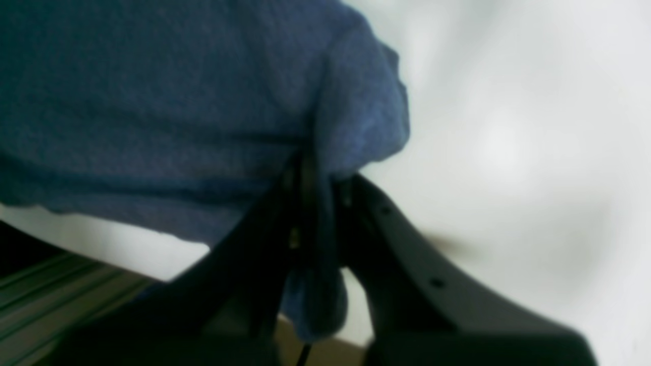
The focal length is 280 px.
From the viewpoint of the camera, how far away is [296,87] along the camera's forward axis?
0.402 ft

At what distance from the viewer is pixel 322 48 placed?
0.117 metres

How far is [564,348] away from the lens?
3.6 cm

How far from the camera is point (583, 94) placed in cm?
11.7

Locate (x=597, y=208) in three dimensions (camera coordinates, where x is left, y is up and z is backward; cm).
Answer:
(-12.3, -1.1, -12.5)

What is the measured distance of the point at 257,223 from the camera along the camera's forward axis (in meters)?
0.078

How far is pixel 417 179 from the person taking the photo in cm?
14.0

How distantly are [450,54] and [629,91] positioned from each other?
7.3 centimetres

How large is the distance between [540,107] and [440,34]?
0.054m

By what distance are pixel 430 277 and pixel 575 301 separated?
132 millimetres

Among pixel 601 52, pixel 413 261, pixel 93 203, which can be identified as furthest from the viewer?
pixel 93 203

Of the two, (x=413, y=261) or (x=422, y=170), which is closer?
(x=413, y=261)

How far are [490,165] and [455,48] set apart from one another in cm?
5.6

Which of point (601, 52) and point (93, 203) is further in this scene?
point (93, 203)

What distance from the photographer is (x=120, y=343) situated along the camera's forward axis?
37mm

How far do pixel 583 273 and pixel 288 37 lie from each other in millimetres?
175

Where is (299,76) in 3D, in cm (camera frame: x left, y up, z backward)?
(1.2, 4.6, -12.1)

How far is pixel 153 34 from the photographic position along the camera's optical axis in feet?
0.444

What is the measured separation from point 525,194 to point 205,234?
163 millimetres

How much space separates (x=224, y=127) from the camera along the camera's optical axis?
0.454 ft

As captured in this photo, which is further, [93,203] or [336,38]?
[93,203]

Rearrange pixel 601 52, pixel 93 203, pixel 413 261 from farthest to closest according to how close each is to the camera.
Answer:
pixel 93 203, pixel 601 52, pixel 413 261

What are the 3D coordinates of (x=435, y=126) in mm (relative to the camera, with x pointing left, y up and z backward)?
(-52, 27, -133)
